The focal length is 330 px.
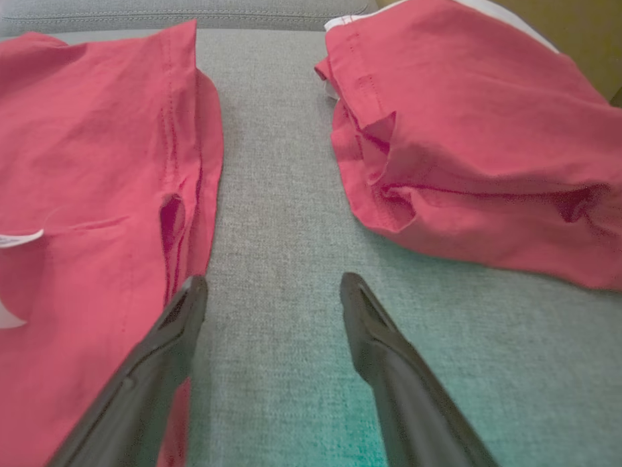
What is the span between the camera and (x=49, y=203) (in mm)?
128

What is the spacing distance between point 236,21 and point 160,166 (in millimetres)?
361

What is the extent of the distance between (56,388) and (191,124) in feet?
0.385

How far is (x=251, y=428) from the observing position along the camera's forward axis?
9.6cm

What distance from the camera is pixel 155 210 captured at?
127 mm

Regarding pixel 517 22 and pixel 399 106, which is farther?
pixel 517 22

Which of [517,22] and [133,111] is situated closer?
[133,111]

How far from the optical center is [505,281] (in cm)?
14.3

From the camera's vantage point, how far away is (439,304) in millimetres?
131

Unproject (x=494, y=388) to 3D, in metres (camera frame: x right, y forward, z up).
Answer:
(0.062, 0.116, -0.053)

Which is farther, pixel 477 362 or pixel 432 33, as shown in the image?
pixel 432 33

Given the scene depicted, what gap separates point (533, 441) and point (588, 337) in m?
0.051

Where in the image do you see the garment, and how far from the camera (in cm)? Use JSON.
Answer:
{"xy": [7, 157], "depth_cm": 14.1}

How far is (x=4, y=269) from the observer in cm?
8.9

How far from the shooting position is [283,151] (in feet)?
0.569

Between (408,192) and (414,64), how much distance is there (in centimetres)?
7.7

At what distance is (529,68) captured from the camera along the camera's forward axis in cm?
19.0

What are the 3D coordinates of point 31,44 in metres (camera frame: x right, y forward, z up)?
(-0.162, 0.176, 0.111)
